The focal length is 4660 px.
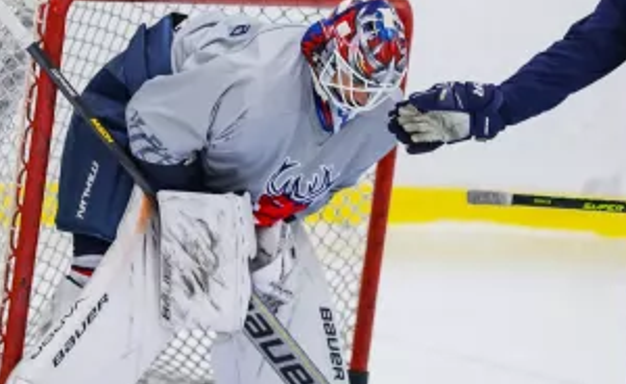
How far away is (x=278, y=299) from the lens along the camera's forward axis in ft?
24.7

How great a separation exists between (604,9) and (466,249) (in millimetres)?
5989

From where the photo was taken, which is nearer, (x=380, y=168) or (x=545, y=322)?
(x=380, y=168)

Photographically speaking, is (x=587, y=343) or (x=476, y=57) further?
(x=476, y=57)

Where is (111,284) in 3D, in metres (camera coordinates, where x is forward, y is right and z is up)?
(7.07, -0.31, -0.14)

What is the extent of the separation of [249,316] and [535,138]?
689cm

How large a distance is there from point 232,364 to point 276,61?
0.78m

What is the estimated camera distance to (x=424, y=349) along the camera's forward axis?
10441 mm

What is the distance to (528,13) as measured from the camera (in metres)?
14.0

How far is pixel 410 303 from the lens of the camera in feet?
37.5

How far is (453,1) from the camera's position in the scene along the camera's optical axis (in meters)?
13.7

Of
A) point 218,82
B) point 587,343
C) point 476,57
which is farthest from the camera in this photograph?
point 476,57

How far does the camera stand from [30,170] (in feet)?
23.8

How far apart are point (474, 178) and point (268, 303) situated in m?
6.33

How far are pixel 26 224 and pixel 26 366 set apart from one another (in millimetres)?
320

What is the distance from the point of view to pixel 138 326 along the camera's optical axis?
7101mm

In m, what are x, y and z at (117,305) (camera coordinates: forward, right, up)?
(7.07, -0.30, -0.17)

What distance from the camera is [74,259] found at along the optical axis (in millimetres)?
7413

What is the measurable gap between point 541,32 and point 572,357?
3359mm

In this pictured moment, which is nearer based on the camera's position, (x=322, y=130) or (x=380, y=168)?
(x=322, y=130)

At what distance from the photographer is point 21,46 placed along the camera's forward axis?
7414 millimetres

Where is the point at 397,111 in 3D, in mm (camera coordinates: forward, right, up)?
(7080, 129, 122)

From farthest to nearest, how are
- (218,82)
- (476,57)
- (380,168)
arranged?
(476,57) → (380,168) → (218,82)
